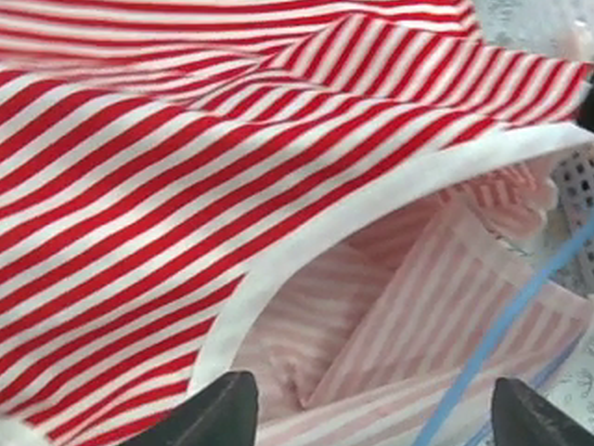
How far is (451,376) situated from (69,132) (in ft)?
0.597

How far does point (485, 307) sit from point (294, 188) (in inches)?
4.27

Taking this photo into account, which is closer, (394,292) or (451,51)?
(451,51)

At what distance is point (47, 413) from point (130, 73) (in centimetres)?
15.1

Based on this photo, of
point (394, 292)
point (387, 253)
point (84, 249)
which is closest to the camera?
point (84, 249)

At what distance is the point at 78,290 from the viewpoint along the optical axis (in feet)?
0.867

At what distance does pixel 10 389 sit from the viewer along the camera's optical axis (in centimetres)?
26.7

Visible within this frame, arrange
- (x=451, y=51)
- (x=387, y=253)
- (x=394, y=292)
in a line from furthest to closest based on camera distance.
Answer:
(x=387, y=253), (x=394, y=292), (x=451, y=51)

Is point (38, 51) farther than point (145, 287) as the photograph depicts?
Yes

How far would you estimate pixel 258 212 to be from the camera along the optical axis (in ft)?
0.872

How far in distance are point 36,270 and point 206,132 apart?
0.248 ft

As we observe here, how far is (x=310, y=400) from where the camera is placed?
33.0 cm

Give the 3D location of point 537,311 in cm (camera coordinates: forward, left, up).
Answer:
(30.2, -10.3, -3.8)

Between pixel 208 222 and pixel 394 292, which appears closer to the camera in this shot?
pixel 208 222

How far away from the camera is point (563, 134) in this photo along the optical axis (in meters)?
0.258

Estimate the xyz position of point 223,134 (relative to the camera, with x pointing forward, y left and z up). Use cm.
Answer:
(25.6, 2.4, 2.9)

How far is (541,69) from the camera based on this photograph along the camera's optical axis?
292 mm

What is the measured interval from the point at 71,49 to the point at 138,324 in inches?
5.42

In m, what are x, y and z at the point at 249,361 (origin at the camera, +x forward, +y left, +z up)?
(0.335, 0.021, -0.064)

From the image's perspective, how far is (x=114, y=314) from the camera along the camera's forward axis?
26.9cm

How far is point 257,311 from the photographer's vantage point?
0.891ft

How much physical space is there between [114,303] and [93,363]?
0.025 metres

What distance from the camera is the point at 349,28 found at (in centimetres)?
31.3
